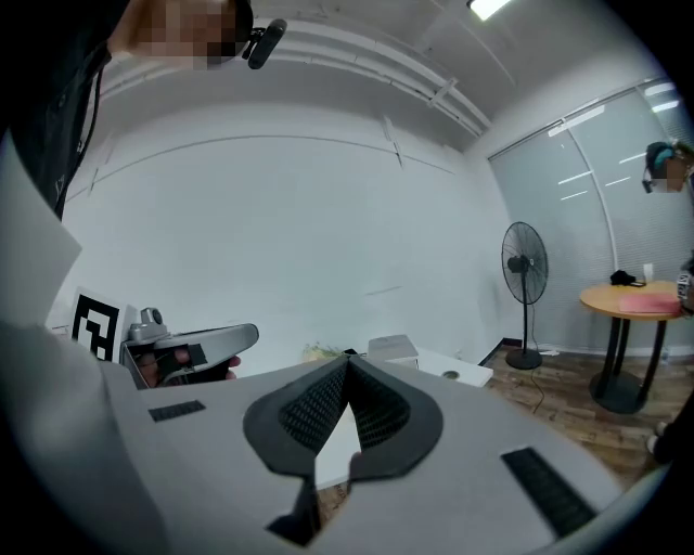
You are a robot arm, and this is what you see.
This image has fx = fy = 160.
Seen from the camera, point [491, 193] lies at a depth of 151.5 cm.
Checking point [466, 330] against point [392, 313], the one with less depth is point [392, 313].
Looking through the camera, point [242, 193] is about 74.4 cm away.
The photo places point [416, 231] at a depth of 115.1 cm.
